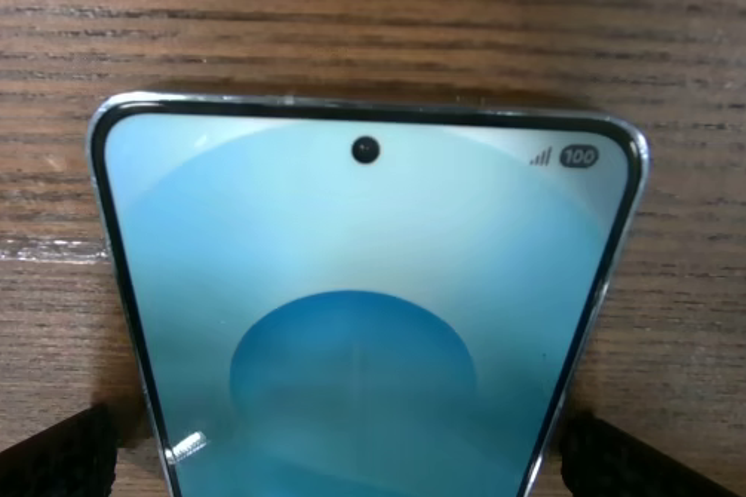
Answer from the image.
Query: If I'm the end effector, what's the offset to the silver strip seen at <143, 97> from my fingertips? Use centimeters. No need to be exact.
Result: 3 cm left, 6 cm up and 0 cm back.
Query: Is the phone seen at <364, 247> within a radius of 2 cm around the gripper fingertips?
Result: No.
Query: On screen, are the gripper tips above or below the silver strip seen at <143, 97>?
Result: Below.
